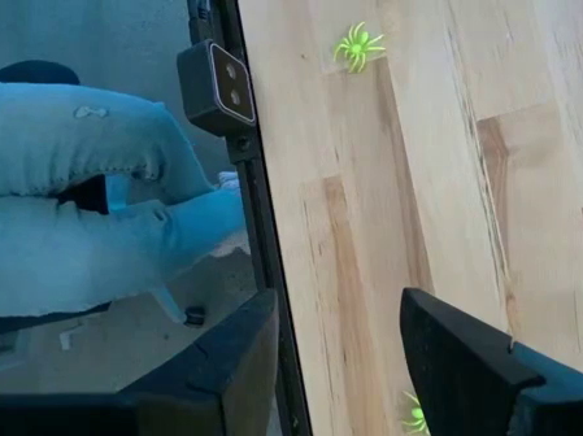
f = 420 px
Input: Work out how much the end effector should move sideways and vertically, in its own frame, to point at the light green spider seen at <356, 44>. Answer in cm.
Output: Right: 2.3 cm, up: 7.4 cm.
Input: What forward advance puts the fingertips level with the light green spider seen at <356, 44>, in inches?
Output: 8.3 in.
